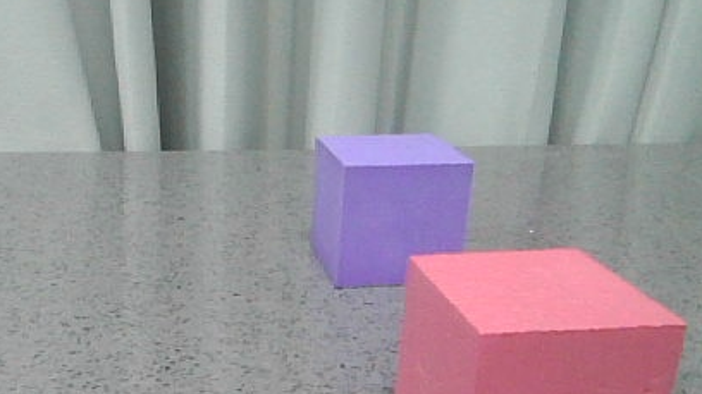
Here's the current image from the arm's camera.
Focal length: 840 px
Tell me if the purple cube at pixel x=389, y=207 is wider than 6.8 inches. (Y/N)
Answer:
N
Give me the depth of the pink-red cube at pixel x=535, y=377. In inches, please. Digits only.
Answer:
9.1
